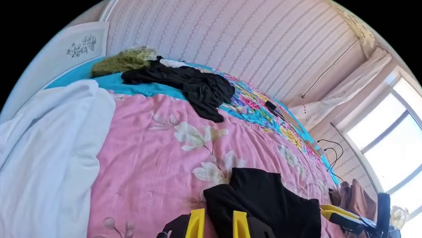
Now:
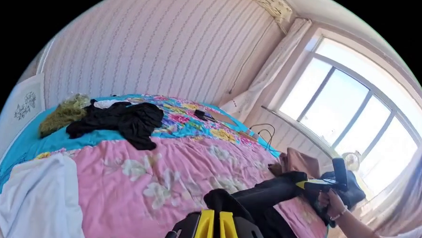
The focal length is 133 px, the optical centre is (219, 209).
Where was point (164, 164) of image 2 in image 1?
[228, 144]
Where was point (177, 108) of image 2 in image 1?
[247, 92]
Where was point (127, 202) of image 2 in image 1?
[167, 176]
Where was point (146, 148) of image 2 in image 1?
[211, 118]
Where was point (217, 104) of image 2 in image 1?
[286, 104]
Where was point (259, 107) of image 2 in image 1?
[327, 123]
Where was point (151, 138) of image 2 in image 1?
[218, 109]
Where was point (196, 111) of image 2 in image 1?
[267, 102]
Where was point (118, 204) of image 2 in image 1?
[154, 175]
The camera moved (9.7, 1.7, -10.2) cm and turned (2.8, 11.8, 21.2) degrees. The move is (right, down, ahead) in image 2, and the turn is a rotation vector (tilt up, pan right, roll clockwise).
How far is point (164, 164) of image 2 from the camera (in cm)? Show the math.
Match in image 1: (228, 144)
Lens distortion: too large to triangulate
Estimated depth ≈ 45.3 cm
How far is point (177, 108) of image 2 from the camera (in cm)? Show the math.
Match in image 1: (247, 92)
Lens distortion: too large to triangulate
Estimated depth ≈ 96.6 cm
